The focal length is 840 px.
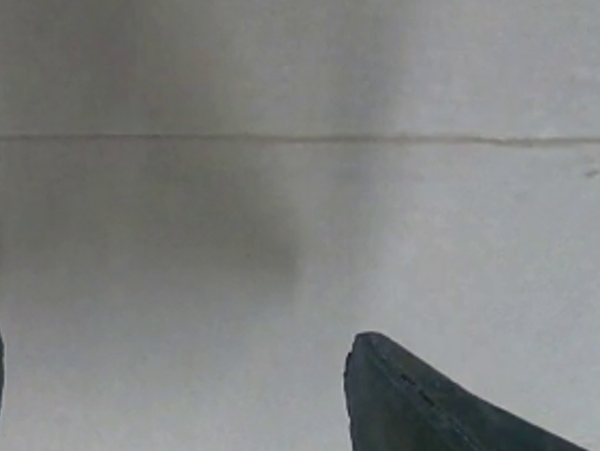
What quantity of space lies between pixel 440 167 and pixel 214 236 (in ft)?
0.150

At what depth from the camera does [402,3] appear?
15.2 cm

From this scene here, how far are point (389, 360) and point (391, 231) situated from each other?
0.048m

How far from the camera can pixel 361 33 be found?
152mm

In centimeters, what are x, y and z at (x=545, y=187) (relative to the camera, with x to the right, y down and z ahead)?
(4.9, -0.8, 17.7)

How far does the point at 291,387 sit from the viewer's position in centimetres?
18.2

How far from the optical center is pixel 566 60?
6.51 inches

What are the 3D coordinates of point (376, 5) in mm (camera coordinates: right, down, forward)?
(13, -38, 151)

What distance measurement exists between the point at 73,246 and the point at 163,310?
2.3 cm

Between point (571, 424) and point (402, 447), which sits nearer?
point (402, 447)

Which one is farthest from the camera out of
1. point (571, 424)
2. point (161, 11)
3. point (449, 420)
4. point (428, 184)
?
point (571, 424)

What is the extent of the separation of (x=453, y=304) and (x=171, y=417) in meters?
0.065

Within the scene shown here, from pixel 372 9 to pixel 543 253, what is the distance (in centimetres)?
6.6

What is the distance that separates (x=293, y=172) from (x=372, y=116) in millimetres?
18

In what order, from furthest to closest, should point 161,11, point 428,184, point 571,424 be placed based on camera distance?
point 571,424, point 428,184, point 161,11

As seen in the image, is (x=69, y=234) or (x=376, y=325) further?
(x=376, y=325)

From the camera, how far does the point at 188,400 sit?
0.176 meters

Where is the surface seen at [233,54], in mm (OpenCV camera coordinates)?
(-12, -30, 147)

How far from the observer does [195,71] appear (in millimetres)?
147

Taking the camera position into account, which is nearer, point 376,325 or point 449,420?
point 449,420

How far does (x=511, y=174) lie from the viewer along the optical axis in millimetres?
173

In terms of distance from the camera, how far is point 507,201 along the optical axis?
17.6cm

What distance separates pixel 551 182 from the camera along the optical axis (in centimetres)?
17.6
